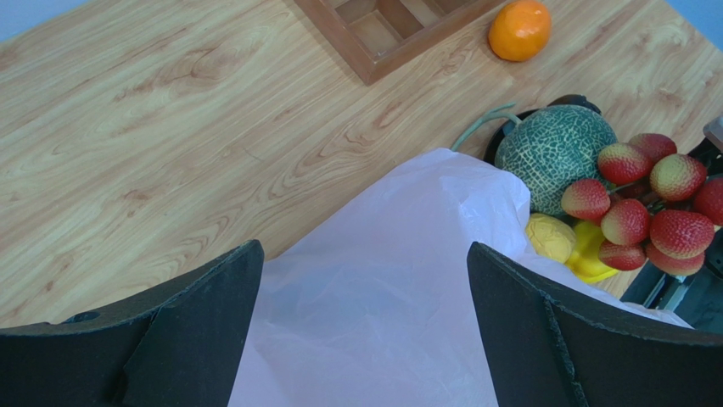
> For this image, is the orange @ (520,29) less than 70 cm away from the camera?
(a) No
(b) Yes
b
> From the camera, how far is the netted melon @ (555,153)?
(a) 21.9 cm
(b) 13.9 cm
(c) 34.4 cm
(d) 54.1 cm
c
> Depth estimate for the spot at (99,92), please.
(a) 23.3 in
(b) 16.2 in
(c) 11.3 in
b
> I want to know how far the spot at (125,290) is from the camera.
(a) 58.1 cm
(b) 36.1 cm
b
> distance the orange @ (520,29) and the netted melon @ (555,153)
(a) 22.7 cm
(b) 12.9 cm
a
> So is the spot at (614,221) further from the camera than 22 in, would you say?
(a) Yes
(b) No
b
